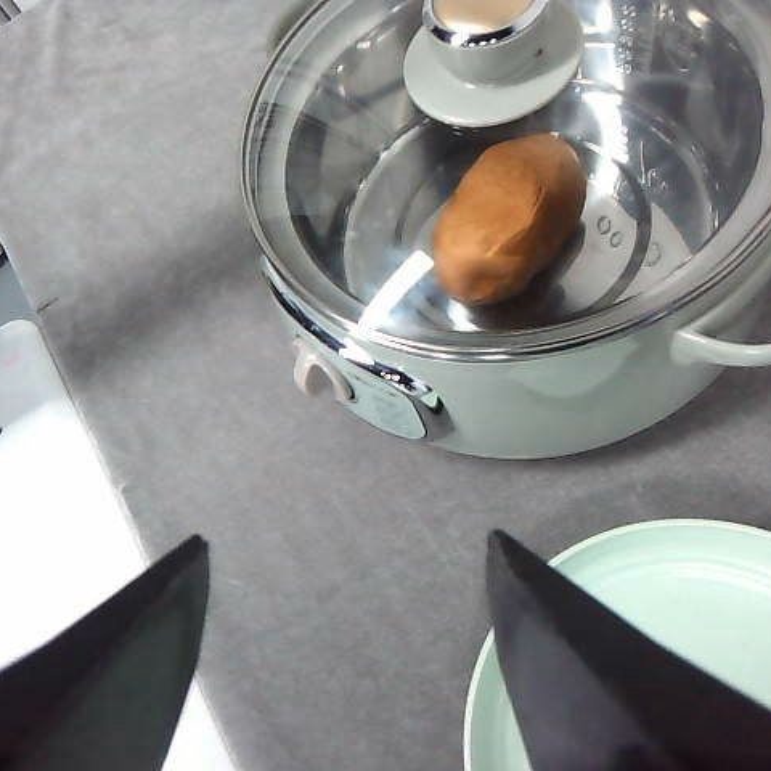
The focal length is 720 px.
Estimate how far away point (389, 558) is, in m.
0.388
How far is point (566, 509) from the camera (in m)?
0.373
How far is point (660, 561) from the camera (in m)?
0.341
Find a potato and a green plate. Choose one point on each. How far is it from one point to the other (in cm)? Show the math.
Potato: pixel (511, 216), depth ≈ 33.2 cm
Green plate: pixel (739, 598), depth ≈ 33.1 cm
Difference in the image plane ≈ 20.2 cm
Depth difference = 33.2 − 33.1 = 0.1 cm
Total distance = √(difference in the image plane² + depth difference²) = √(20.2² + 0.1²) = 20.2 cm
